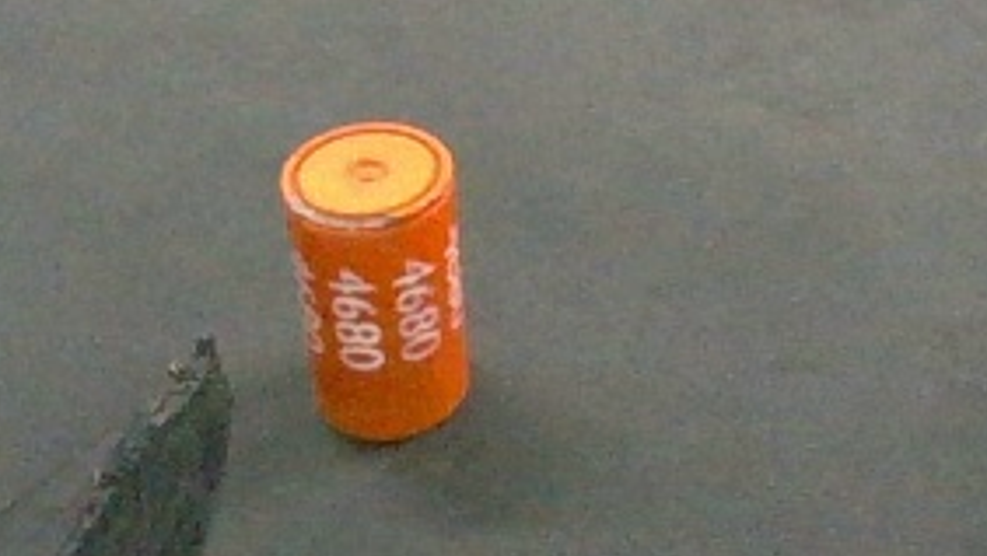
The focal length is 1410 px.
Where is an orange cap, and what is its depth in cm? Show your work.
Location: (376, 284)
Opposite edges: (363, 123), (388, 443)
Span in pixels = sqrt((388 - 363)^2 + (443 - 123)^2) = 321 px
True span ≈ 9.2 cm
Depth = focal length * true span / span in pixels = 1410 * 9.2 / 321 = 40.4 cm
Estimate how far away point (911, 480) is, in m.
0.398
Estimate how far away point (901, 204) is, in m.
0.515
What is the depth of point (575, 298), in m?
0.462
